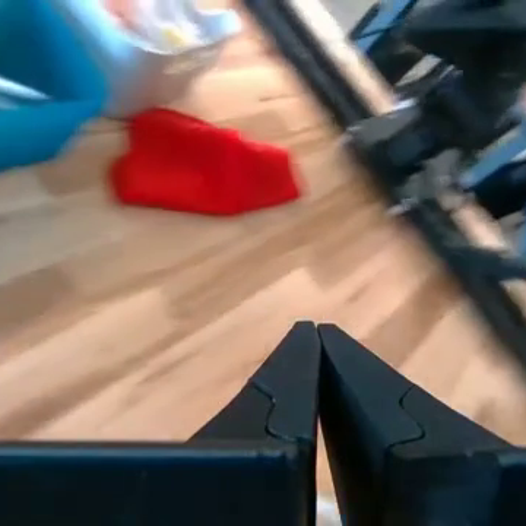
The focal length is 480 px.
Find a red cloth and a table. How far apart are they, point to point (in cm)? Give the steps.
Red cloth: pixel (199, 165), depth ≈ 40.0 cm
Table: pixel (221, 314), depth ≈ 36.6 cm
Difference in the image plane ≈ 12.4 cm
Depth difference = 40.0 - 36.6 = 3.4 cm
Total distance = √(difference in the image plane² + depth difference²) = √(12.4² + 3.4²) = 12.9 cm
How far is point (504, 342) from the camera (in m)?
0.572
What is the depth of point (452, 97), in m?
0.491
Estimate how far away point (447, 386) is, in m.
0.479
